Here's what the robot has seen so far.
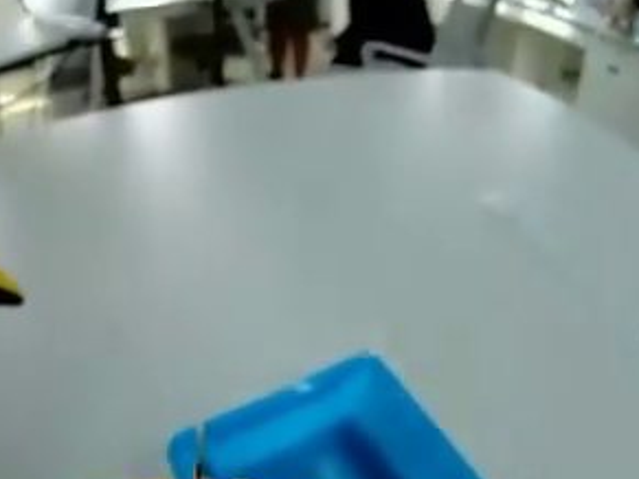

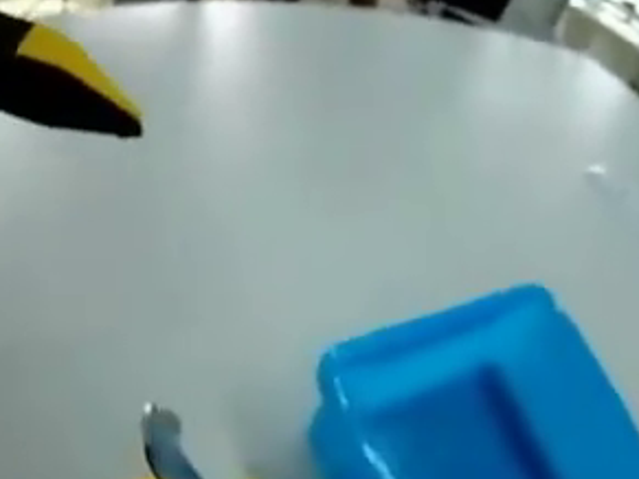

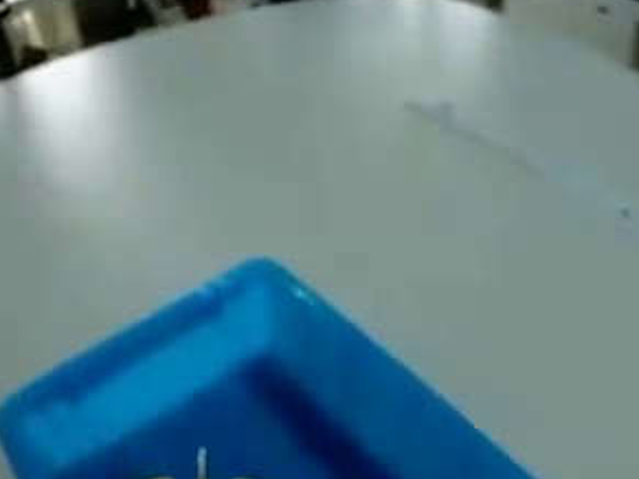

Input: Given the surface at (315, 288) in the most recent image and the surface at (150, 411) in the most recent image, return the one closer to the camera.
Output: the surface at (150, 411) in the most recent image
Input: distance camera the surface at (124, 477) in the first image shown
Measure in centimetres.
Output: 22.2 centimeters
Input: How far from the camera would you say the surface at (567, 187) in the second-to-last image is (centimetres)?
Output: 40.2 centimeters
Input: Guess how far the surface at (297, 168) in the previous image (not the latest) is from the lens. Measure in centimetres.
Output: 32.3 centimeters
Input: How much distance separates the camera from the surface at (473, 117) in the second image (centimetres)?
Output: 46.0 centimeters
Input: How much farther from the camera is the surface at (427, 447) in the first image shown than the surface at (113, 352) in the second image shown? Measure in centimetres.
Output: 3.2 centimeters
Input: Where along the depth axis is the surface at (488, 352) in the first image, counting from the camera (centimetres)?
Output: 33.8 centimeters
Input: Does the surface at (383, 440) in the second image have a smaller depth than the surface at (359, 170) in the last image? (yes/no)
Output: yes
